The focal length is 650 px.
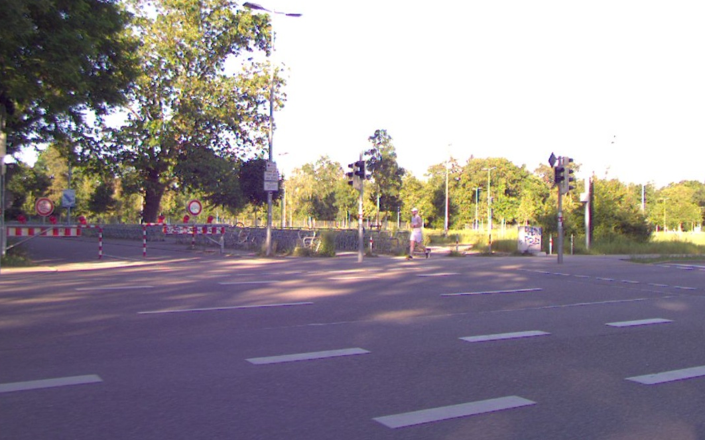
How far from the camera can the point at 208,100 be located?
62.4 metres

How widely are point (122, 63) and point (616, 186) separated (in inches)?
1182

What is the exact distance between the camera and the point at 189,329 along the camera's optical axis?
25.5 feet

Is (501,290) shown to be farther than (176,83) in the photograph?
No

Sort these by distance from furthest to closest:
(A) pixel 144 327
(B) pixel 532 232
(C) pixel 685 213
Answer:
(C) pixel 685 213
(B) pixel 532 232
(A) pixel 144 327

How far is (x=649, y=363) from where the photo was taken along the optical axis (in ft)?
23.2

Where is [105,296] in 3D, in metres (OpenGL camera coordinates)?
(-3.96, -1.18, -10.20)

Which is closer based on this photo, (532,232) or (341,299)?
(341,299)

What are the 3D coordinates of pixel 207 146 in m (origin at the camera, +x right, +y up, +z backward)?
(-14.56, 7.05, -64.36)

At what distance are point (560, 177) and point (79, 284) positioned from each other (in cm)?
1663

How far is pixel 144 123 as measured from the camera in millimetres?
58468

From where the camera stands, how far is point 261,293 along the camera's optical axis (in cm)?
1136

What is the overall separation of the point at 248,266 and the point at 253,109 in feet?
165

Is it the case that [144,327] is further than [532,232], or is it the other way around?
[532,232]

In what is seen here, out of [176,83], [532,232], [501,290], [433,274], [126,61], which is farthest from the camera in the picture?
[176,83]

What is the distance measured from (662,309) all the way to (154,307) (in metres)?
8.17

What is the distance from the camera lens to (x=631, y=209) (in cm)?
3878

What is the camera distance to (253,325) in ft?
27.0

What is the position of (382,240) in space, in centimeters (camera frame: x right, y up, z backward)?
(124, -88, -2869)

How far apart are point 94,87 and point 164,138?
34.7 m

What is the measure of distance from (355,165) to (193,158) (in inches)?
1582

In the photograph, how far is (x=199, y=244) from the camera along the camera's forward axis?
1084 inches

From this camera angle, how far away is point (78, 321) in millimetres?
7990
